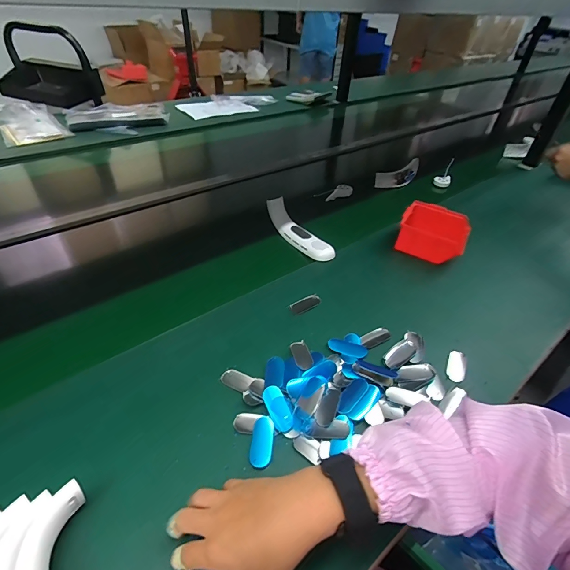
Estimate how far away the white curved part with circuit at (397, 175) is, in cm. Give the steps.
Opposite edges: (374, 185), (418, 169)
True size ~ 14.0 cm
Size in pixels = sqrt((418 - 374)**2 + (185 - 169)**2) = 47 px
Focal length ~ 340 px
Depth = focal length * true size / size in pixels = 340 * 14.0 / 47 = 101.3 cm
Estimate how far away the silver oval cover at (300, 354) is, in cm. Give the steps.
Opposite edges: (295, 342), (307, 369)
True size ~ 4.5 cm
Size in pixels = sqrt((307 - 295)**2 + (369 - 342)**2) = 30 px
Depth = focal length * true size / size in pixels = 340 * 4.5 / 30 = 51.0 cm
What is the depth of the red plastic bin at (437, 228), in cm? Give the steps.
Opposite edges: (400, 222), (466, 245)
True size ~ 15.0 cm
Size in pixels = sqrt((466 - 400)**2 + (245 - 222)**2) = 70 px
Depth = focal length * true size / size in pixels = 340 * 15.0 / 70 = 72.9 cm
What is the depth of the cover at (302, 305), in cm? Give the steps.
Opposite edges: (290, 311), (320, 297)
True size ~ 5.7 cm
Size in pixels = sqrt((320 - 290)**2 + (311 - 297)**2) = 33 px
Depth = focal length * true size / size in pixels = 340 * 5.7 / 33 = 58.7 cm
